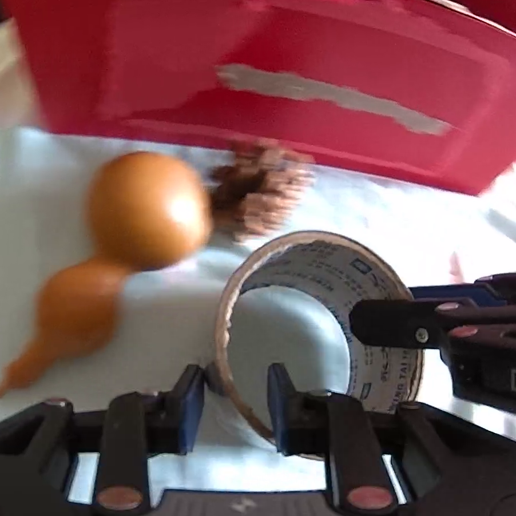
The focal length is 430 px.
Operator: Do you know how wide the pine cone is? Use meters. A rough figure will do.
Robot: 0.04 m.
Operator: Between the red box and the pine cone, which is nearer the lens?
Robot: The red box.
Operator: Give me the depth of the orange gourd. Use meters. A rough figure will do.
Robot: 0.17 m.
